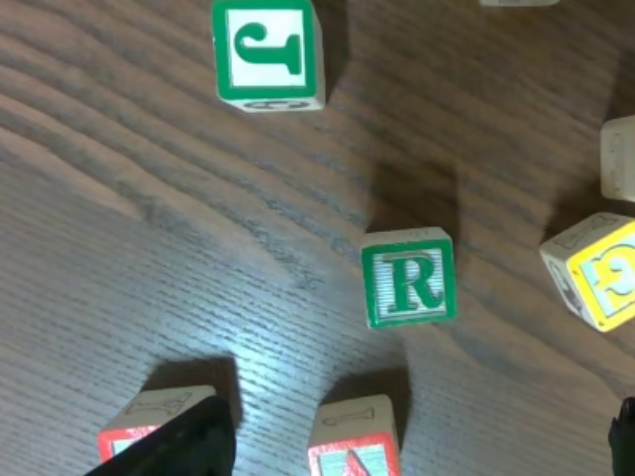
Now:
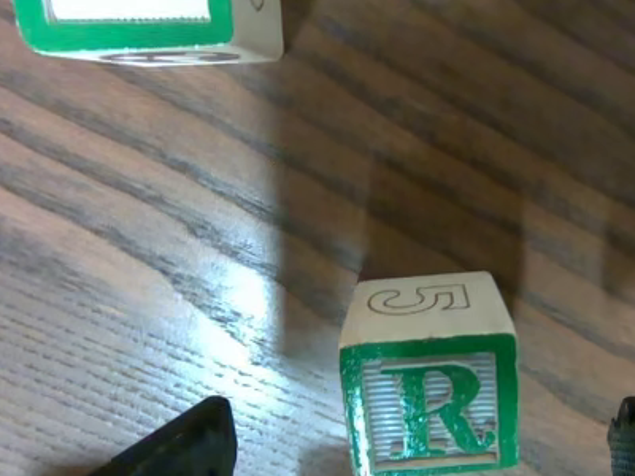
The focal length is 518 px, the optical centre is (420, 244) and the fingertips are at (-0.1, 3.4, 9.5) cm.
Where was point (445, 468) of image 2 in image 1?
[416, 319]
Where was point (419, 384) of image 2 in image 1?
[402, 269]
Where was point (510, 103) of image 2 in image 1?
[447, 132]
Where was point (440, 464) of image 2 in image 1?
[414, 316]
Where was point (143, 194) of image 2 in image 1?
[242, 183]
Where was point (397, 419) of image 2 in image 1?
[391, 291]
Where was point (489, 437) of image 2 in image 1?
[440, 300]
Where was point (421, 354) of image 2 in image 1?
[403, 250]
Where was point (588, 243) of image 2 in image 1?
[494, 210]
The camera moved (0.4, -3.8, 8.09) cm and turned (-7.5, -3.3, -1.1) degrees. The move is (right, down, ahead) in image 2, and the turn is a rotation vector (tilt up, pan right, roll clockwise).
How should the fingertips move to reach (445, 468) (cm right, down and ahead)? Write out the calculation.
Same point in image 1: (416, 319)
Lens distortion: small
With the camera's turn undone = (416, 319) rotated by (7.5, 3.3, 1.1) degrees = (445, 251)
Parallax in y = 251 - 468 = -217 px
Pixels from centre = 251 - 244 = 7 px
Depth = (focal length · move down - pixels from centre · move ahead) / parallax = (518 · (-3.8) - 7 · 8.09) / (-217) = (-1968.4 - 56.63) / (-217) = -2025.03 / (-217) = 9.3 cm
Right of the camera = (x - centre x) · depth / focal length = (445 - 420) · 9.3 / 518 = 0.4 cm
Down from the camera = (y - centre y) · depth / focal length = (468 - 244) · 9.3 / 518 = 4.0 cm
From the fingertips = (right, down, depth) - fingertips = (0.4, 4.0, 9.3) - (-0.1, 3.4, 9.5) = (0.5, 0.6, -0.2) cm
Is that point where the fingertips would close? yes
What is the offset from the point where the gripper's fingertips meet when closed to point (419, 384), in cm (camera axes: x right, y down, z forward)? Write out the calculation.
Same point in image 1: (402, 269)
Lens distortion: small
With the camera's turn undone = (402, 269) rotated by (7.5, 3.3, 1.1) degrees = (432, 201)
Parallax in y = 201 - 384 = -183 px
Pixels from centre = 201 - 244 = -43 px
Depth = (focal length · move down - pixels from centre · move ahead) / parallax = (518 · (-3.8) - (-43) · 8.09) / (-183) = (-1968.4 - (-347.87)) / (-183) = -1620.53 / (-183) = 8.9 cm
Right of the camera = (x - centre x) · depth / focal length = (419 - 420) · 8.9 / 518 = 0.0 cm
Down from the camera = (y - centre y) · depth / focal length = (384 - 244) · 8.9 / 518 = 2.4 cm
From the fingertips = (right, down, depth) - fingertips = (0.0, 2.4, 8.9) - (-0.1, 3.4, 9.5) = (0.1, -1.0, -0.6) cm
Is that point where the fingertips would close? maybe
